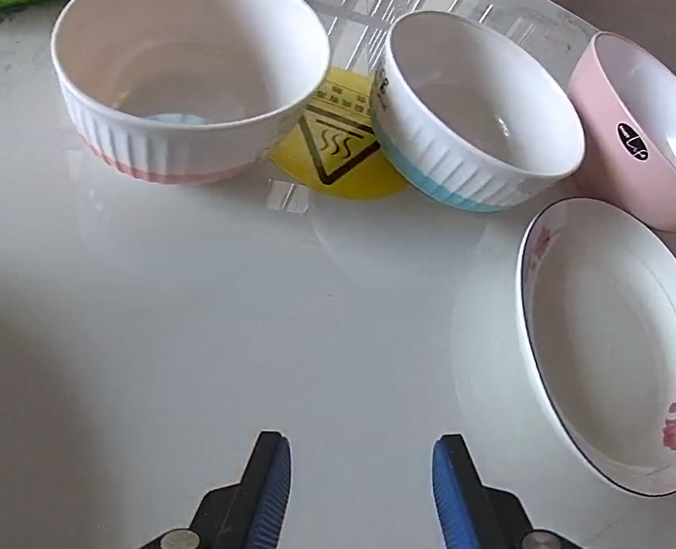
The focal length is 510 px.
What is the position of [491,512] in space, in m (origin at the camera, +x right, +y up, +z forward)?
(0.028, -0.044, 0.084)

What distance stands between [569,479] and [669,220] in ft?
0.55

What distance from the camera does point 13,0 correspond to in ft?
0.74

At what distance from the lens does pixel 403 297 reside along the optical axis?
0.23 metres

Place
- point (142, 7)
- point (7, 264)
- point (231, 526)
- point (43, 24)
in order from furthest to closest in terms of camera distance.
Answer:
point (43, 24), point (142, 7), point (7, 264), point (231, 526)

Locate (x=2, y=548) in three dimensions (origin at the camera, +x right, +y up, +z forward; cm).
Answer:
(-12.0, -9.3, 13.0)

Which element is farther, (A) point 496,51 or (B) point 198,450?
(A) point 496,51

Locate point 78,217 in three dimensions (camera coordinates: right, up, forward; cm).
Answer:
(-11.0, 2.6, 19.6)

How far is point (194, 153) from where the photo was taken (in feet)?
0.56

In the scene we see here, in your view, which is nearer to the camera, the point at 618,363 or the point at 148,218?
the point at 148,218

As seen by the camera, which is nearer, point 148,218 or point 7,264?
point 7,264

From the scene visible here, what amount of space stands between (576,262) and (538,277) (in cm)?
4.3

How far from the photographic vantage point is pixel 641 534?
0.21m

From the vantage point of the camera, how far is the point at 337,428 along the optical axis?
0.633ft

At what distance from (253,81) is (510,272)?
0.17 meters

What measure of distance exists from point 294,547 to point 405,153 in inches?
6.78

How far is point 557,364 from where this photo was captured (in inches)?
9.52

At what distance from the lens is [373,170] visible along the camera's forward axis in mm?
260

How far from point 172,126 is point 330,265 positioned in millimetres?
97

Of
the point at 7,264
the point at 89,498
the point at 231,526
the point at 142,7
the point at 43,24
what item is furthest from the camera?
the point at 43,24

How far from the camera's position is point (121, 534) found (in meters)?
0.15

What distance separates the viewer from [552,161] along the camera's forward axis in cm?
24.4

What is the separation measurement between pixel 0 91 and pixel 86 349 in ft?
0.50
